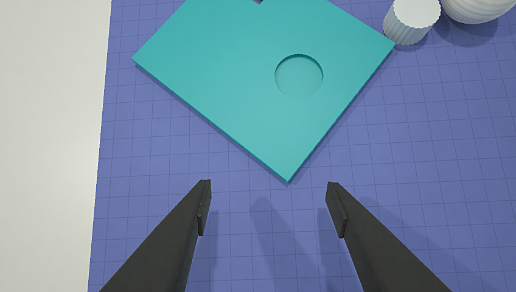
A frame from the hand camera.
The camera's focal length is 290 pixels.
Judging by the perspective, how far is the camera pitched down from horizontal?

77 deg.

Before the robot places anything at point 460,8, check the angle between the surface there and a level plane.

89 deg.

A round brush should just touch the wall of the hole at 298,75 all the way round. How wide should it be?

3.3 centimetres.

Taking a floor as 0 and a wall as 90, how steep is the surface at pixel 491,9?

77 deg.

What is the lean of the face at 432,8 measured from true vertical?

90 deg.

